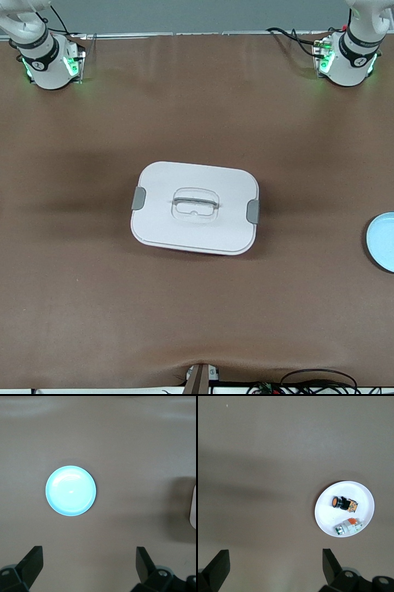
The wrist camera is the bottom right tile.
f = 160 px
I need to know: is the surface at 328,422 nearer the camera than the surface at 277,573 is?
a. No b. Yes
b
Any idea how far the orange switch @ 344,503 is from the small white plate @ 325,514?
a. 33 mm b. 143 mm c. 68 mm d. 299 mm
c
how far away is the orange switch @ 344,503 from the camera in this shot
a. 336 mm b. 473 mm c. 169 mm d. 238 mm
b
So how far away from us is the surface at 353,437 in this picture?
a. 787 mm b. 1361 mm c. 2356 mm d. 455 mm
d
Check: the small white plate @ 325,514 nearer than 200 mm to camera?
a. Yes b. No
b
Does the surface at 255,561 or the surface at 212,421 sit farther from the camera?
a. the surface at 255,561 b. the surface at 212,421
a
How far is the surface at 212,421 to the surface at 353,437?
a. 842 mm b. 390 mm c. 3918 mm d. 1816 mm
b
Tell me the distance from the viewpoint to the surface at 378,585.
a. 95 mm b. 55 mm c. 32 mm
a
